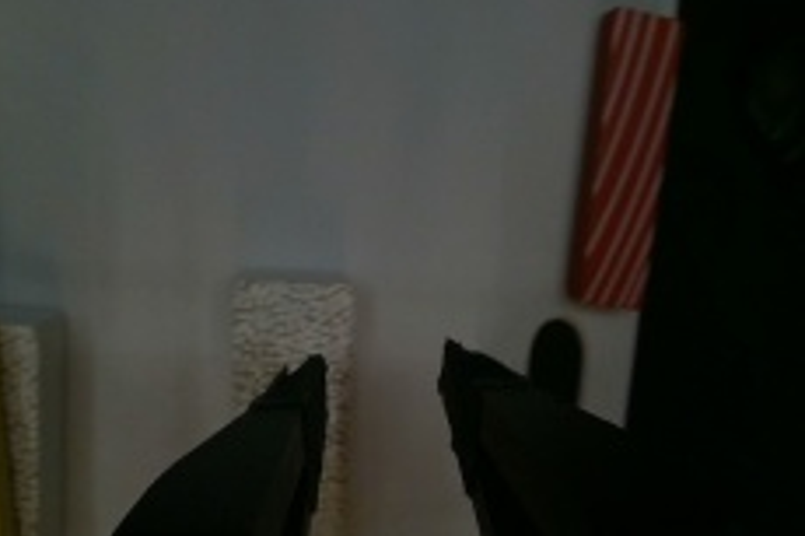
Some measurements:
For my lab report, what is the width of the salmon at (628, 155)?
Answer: 31mm
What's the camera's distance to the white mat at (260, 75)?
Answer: 189mm
